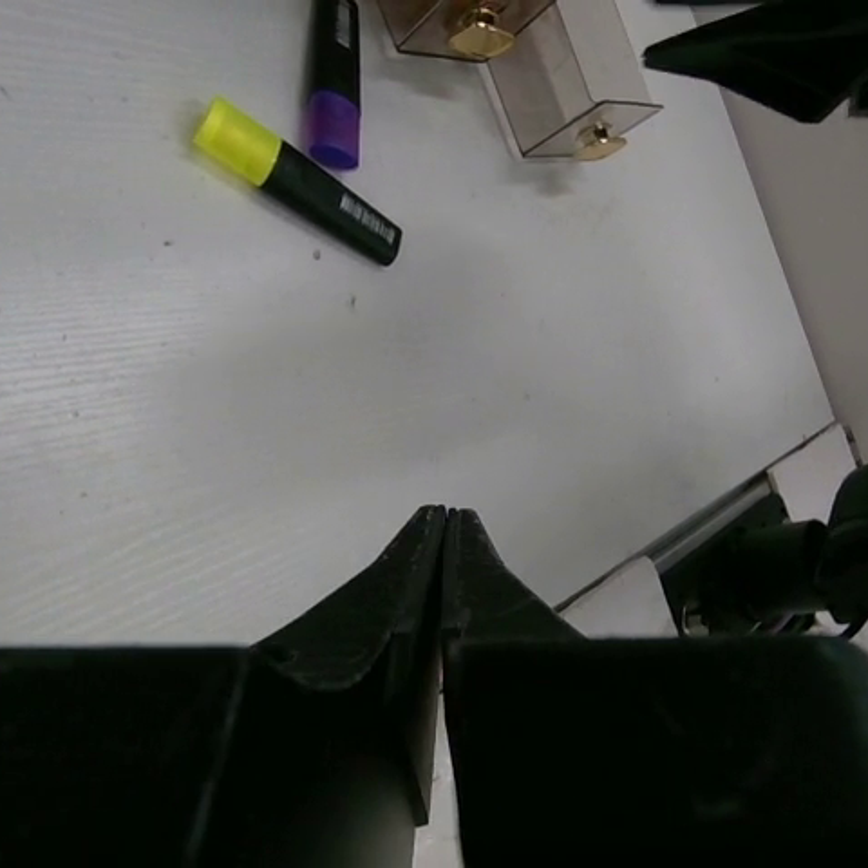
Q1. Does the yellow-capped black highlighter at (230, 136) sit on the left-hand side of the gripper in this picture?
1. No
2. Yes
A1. 2

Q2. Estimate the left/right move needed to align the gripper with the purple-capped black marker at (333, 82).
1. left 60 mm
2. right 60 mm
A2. 1

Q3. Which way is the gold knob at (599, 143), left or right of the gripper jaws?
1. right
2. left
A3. 1

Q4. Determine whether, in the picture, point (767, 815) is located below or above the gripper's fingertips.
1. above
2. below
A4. 2

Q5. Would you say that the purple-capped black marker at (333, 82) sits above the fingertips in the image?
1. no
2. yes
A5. 2

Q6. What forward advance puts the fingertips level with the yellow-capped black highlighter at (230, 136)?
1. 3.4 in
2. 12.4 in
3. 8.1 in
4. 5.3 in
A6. 3

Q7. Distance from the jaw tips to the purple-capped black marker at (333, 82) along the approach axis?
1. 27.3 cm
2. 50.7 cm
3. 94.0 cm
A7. 1

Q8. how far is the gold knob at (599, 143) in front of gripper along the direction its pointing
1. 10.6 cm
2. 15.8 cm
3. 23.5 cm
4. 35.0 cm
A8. 4

